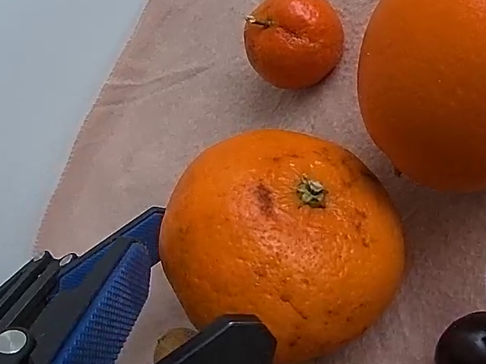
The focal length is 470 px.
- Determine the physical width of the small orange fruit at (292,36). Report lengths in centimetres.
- 4.0 centimetres
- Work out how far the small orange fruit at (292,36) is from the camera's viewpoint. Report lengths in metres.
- 0.179 metres
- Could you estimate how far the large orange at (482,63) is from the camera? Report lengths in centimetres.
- 9.9 centimetres
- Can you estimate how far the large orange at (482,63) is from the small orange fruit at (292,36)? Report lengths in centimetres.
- 9.4 centimetres
